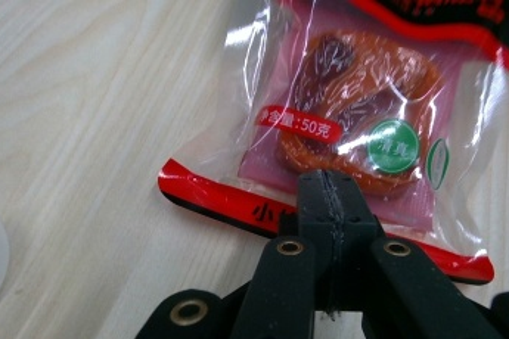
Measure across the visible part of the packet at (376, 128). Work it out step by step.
Actual size ≈ 12.2 cm
Edges: (215, 112), (494, 141)
Apparent size = √((494 - 215)² + (141 - 112)²) = 281 px
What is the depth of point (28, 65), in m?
0.132
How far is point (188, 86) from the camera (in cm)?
13.7
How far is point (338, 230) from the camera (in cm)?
7.3
